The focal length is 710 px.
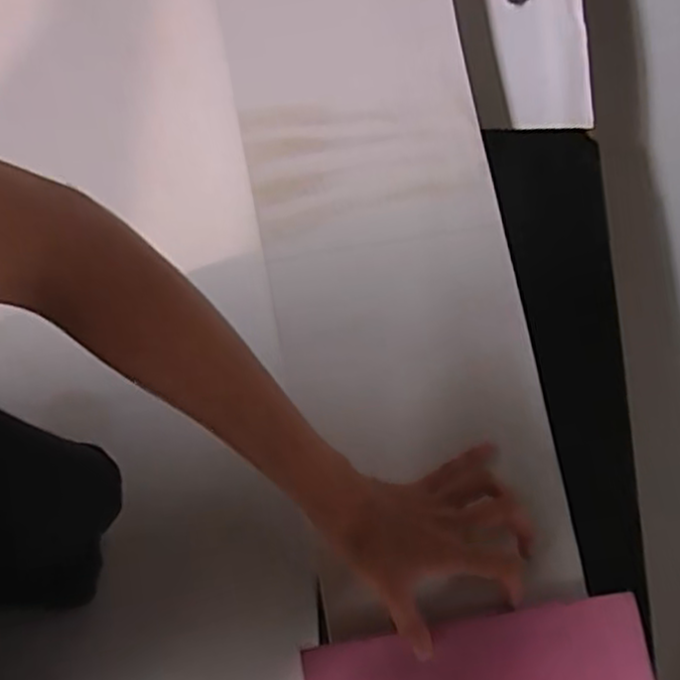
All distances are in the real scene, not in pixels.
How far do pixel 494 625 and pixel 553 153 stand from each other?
1.193 feet

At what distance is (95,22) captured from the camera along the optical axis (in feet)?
2.23

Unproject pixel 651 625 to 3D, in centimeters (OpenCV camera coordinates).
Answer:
(24.3, 22.5, 53.4)

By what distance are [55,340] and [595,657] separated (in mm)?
437

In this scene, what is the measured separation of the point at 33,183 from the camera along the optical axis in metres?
0.29

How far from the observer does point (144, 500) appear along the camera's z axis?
0.56m

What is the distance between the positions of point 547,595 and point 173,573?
285 millimetres

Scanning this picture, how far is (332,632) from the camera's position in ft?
1.48

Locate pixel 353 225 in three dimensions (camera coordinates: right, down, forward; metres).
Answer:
(0.010, -0.082, 0.545)

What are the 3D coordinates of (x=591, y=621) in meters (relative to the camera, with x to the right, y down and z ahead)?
(0.162, 0.183, 0.440)

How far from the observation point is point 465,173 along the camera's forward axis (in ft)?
1.81

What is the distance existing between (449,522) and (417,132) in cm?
30.0

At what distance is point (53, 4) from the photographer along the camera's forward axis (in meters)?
0.69

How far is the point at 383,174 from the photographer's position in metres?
0.56

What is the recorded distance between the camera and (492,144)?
1.919 feet

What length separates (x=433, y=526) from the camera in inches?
16.95
